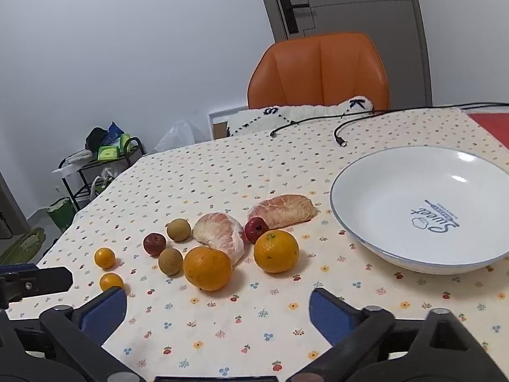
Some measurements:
- the orange at (x=276, y=249) span across: 3.9 cm
- depth at the orange at (x=276, y=249): 26.3 cm
- real distance the white bowl at (x=432, y=209) to the orange at (x=276, y=249): 17.7 cm
